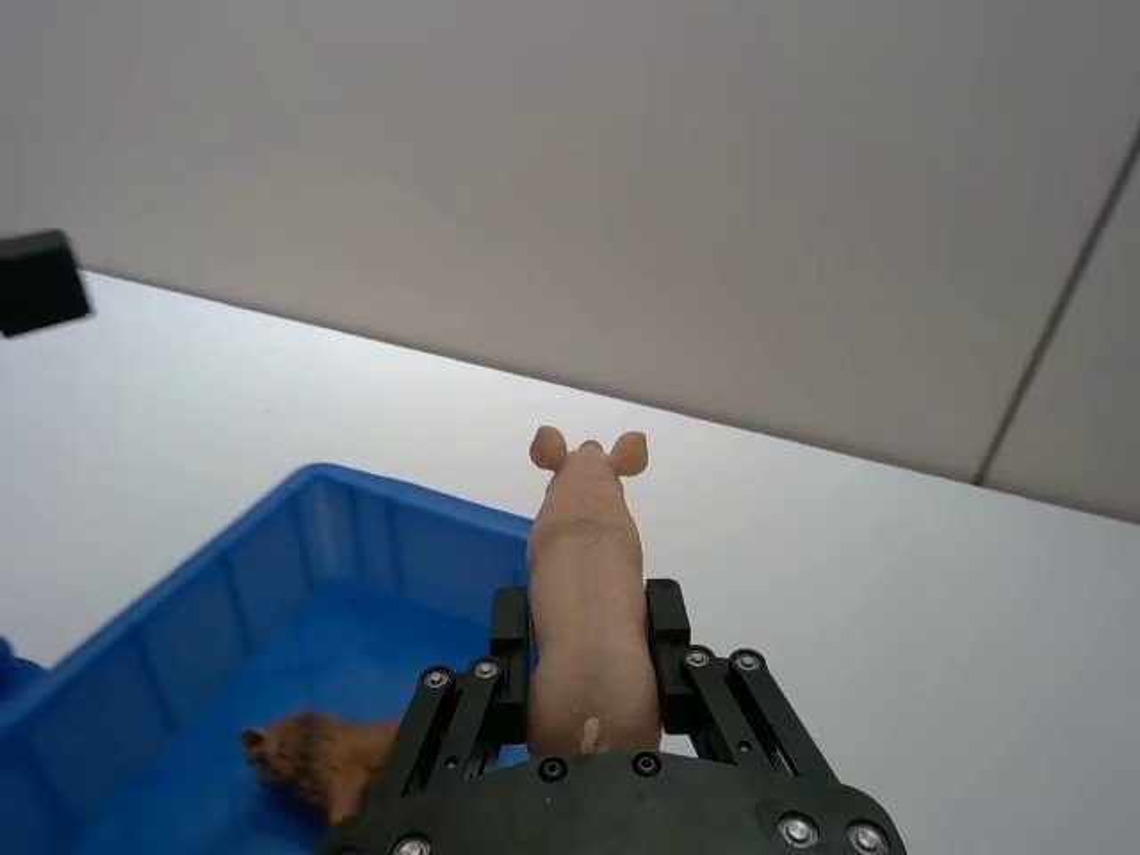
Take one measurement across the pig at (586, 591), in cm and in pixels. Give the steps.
Actual size ≈ 2.5 cm
Edge pixels: (529, 591), (643, 591)
Apparent size = 643 - 529 = 114 px
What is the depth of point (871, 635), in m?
0.38
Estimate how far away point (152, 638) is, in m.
0.27
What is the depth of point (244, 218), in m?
0.62
